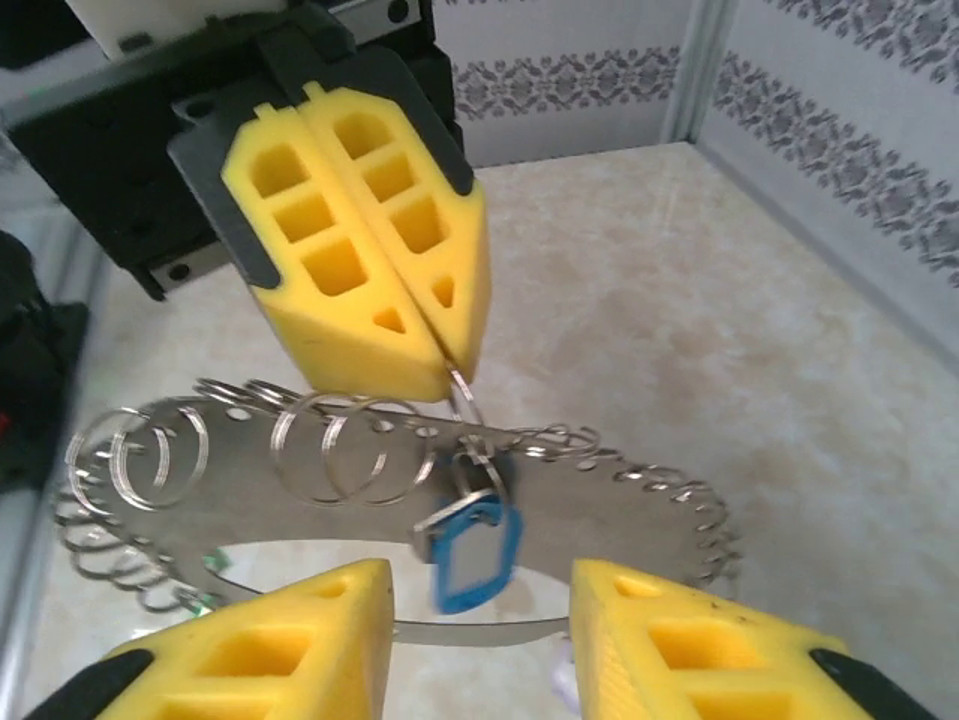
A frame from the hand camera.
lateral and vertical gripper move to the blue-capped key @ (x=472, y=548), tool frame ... Left by 0.2 cm; down by 2.1 cm.
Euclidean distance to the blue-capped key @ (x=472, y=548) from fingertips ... 3.8 cm.
